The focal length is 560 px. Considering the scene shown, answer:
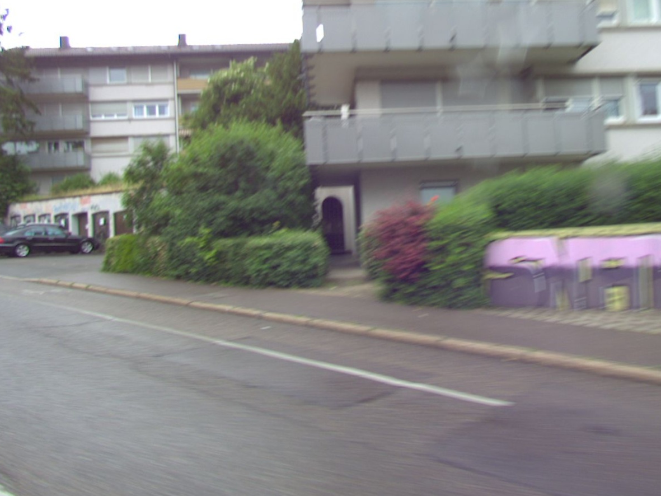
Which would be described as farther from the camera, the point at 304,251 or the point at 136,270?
the point at 136,270

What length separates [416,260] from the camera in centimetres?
933

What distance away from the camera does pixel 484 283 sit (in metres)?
9.51

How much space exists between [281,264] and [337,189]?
24.6 ft

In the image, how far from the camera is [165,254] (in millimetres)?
15082

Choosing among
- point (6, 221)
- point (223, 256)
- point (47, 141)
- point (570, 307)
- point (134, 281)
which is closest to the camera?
point (570, 307)

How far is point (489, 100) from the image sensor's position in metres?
15.6

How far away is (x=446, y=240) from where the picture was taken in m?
9.30

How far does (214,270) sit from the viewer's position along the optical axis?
13503mm

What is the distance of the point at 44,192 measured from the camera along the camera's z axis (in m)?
45.5

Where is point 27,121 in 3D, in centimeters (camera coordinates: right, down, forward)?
(-2304, -941, 4403)

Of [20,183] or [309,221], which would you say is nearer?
[309,221]

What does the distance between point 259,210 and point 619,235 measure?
26.3ft

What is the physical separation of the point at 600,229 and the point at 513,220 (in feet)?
4.90

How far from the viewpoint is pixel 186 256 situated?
1409cm

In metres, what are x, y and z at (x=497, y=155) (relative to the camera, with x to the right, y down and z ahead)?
(4.32, -2.31, 14.03)

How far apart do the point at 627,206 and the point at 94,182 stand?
4398cm

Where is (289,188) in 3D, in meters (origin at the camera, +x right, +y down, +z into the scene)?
(-1.01, -1.45, 14.08)

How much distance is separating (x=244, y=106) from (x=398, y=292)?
19707 millimetres

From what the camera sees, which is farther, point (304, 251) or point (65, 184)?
point (65, 184)

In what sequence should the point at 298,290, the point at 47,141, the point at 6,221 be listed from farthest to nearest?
the point at 47,141 → the point at 6,221 → the point at 298,290

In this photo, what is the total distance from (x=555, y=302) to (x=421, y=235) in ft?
7.91

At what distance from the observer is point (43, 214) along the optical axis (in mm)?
35676
